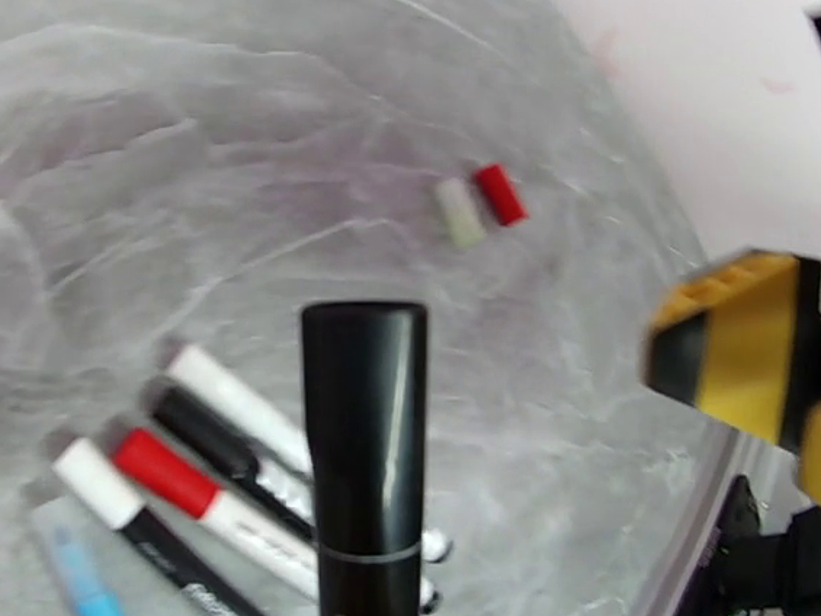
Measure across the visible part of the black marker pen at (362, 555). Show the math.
Real span ≈ 1.3 cm
Endpoints: (318, 555), (420, 555)
Apparent span = 420 - 318 = 102 px
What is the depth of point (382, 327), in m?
0.068
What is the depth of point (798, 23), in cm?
39.3
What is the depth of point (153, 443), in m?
0.202
